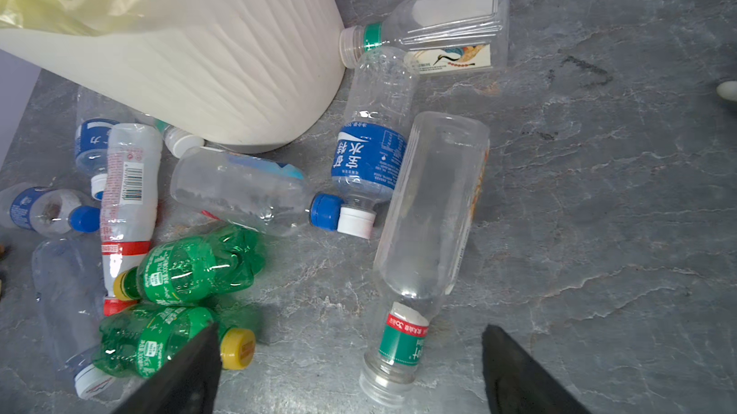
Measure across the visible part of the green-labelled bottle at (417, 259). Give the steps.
Actual size ~ 5.9 cm
Endpoints: (377, 248), (458, 270)
Size in pixels = sqrt((458 - 377)**2 + (270 - 248)**2) = 84 px
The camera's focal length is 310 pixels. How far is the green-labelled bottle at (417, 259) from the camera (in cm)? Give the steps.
Distance from the camera = focal length * actual size / size in pixels = 310 * 5.9 / 84 = 21.8 cm
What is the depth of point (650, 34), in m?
0.27
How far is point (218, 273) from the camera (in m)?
0.28
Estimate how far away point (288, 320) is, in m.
0.30
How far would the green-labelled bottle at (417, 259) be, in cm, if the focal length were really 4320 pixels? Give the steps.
Distance from the camera = focal length * actual size / size in pixels = 4320 * 5.9 / 84 = 303.4 cm
